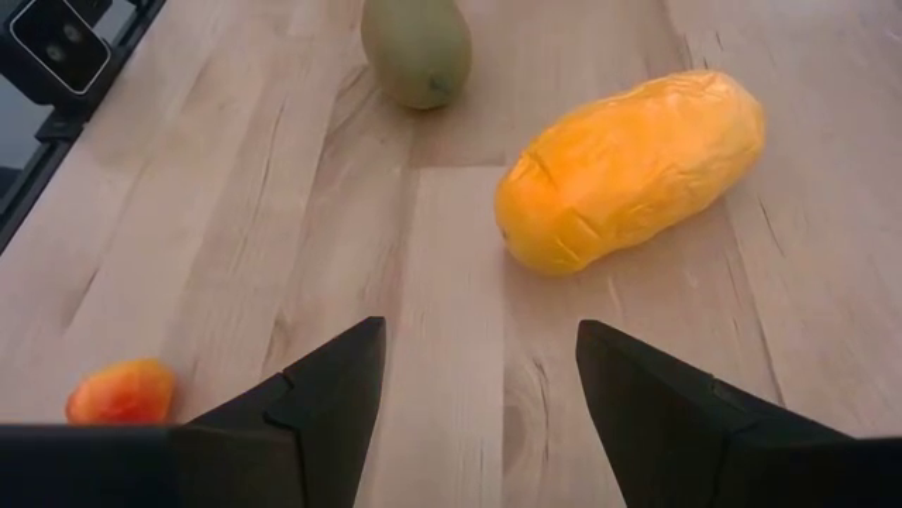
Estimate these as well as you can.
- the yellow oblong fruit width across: 5.1 cm
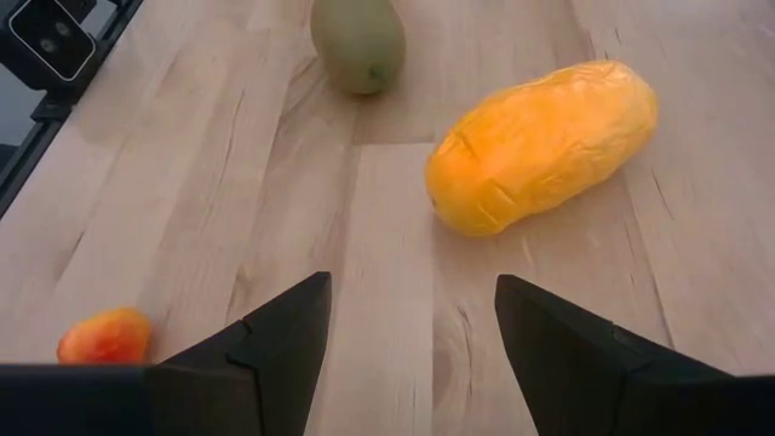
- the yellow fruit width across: 5.2 cm
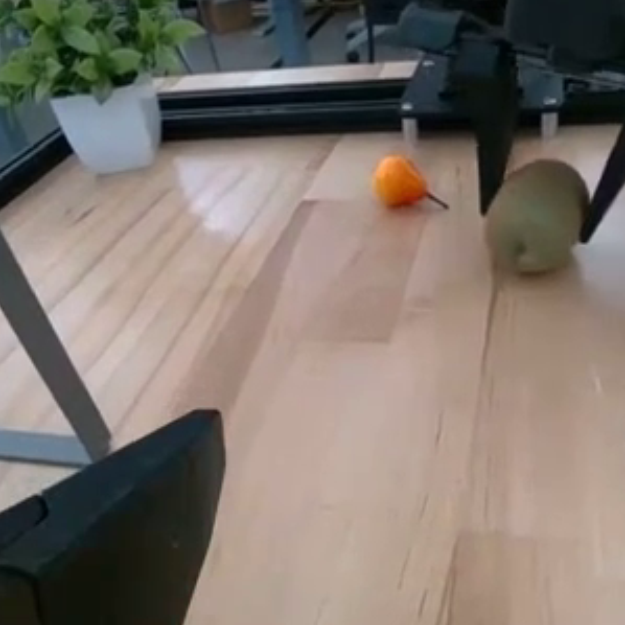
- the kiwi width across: 5.2 cm
